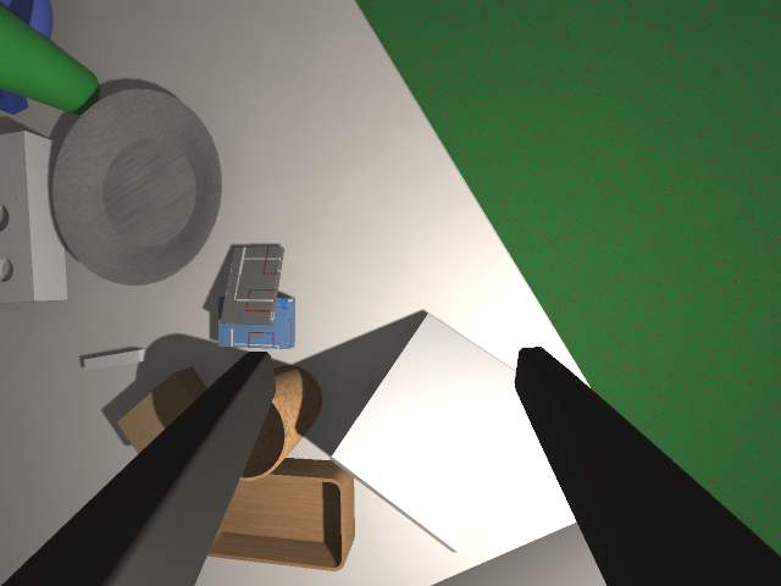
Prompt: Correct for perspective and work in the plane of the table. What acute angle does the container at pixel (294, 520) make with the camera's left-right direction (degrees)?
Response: Roughly 1 degree

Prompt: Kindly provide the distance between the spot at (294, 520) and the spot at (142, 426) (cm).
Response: Roughly 20 cm

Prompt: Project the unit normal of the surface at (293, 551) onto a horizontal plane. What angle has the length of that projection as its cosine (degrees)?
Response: Roughly 0 degrees

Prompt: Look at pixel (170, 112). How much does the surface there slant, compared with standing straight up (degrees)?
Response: Roughly 63 degrees

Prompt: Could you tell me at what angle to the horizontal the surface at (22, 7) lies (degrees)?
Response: Roughly 0 degrees

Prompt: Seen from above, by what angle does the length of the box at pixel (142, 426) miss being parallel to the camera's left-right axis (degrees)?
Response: Roughly 38 degrees

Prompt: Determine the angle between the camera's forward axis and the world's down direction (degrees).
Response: Roughly 10 degrees

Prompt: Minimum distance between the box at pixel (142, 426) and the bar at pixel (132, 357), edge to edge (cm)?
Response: Roughly 4 cm

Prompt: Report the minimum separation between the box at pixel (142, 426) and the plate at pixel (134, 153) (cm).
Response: Roughly 10 cm

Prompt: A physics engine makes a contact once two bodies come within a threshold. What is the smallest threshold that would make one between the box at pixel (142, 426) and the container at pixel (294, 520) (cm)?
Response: Roughly 5 cm

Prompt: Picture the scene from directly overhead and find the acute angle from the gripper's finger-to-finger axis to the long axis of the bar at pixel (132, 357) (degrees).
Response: Roughly 9 degrees

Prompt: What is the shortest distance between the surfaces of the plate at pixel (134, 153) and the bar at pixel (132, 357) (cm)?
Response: Roughly 8 cm

